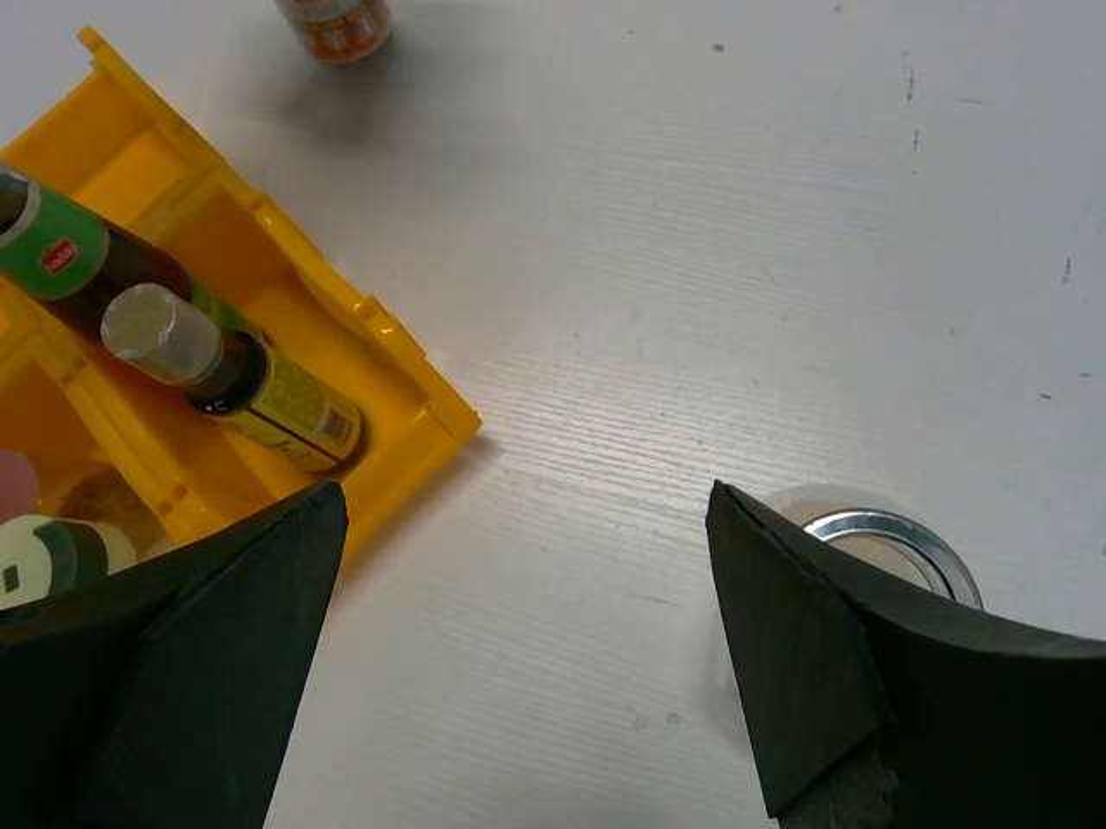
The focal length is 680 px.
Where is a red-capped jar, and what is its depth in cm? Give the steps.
Pixel: (339, 30)
Opposite edges: (298, 31), (389, 31)
Size in pixels = 389 − 298 = 91 px
Actual size ≈ 5.3 cm
Distance from the camera = focal length × actual size ÷ size in pixels = 680 × 5.3 ÷ 91 = 39.6 cm
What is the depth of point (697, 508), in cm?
33.3
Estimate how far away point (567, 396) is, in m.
0.359
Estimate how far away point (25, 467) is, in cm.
29.9
